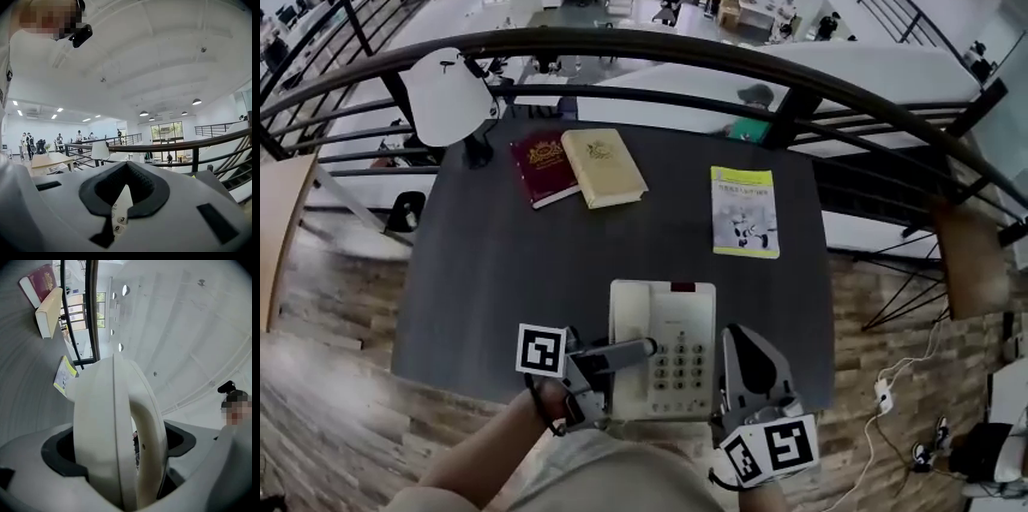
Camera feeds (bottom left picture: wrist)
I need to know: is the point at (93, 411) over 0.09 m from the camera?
No
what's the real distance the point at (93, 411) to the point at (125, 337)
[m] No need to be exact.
Looks like 6.4 m.
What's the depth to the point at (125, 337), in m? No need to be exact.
It's 5.2 m away.
